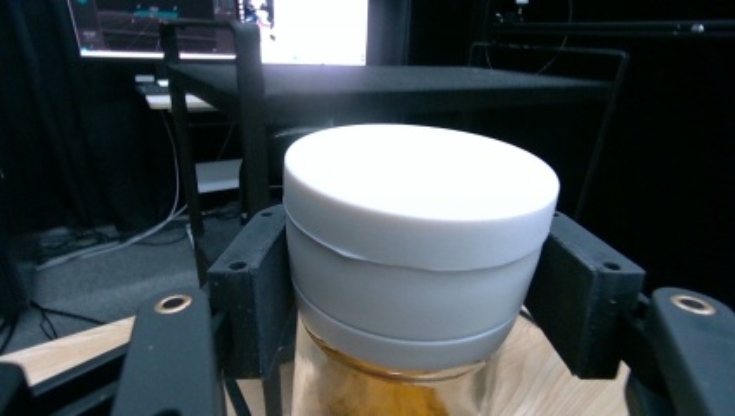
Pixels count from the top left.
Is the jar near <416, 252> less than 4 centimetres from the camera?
Nope
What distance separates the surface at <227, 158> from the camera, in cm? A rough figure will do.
About 216 centimetres
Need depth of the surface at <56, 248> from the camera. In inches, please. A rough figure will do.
About 75 inches
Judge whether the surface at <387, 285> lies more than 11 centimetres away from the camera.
Nope
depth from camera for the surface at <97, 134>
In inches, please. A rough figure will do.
About 72 inches
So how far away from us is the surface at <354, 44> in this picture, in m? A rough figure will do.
About 2.11 metres
